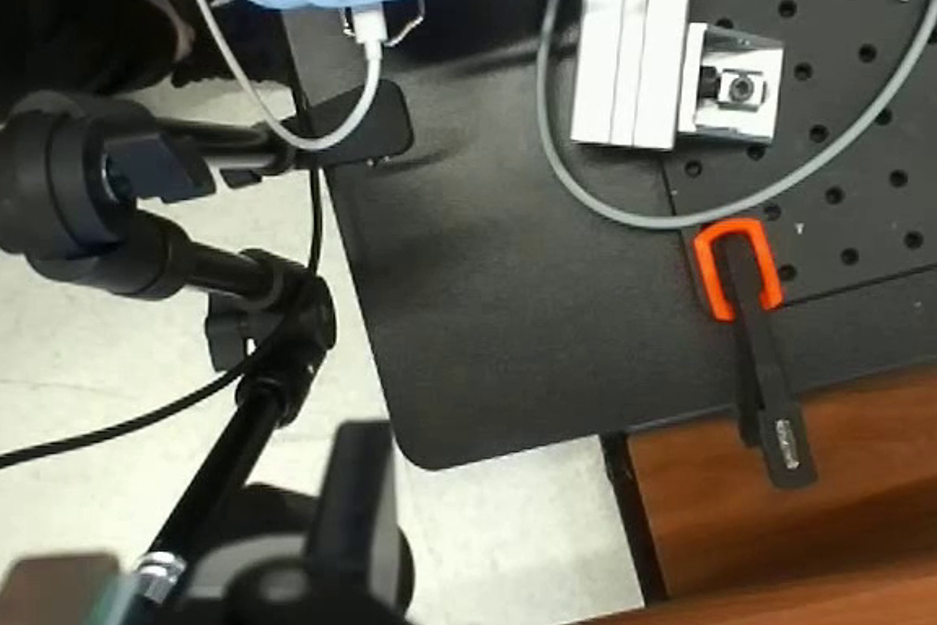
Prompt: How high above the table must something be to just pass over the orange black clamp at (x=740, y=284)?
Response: Around 2.4 cm.

